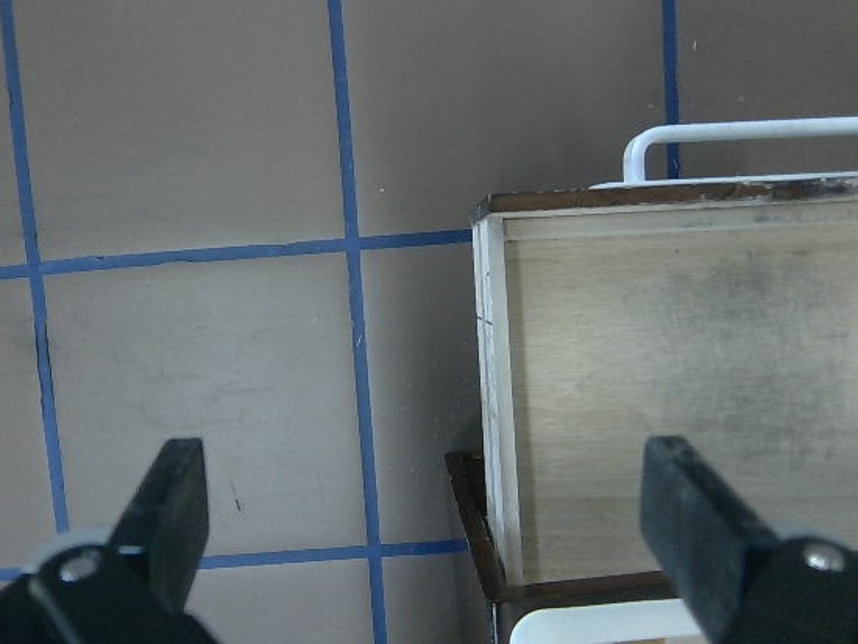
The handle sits 38.4 cm from the camera.
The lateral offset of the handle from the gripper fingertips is 22.9 cm to the right.
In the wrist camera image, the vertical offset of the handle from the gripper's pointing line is 6.6 cm up.
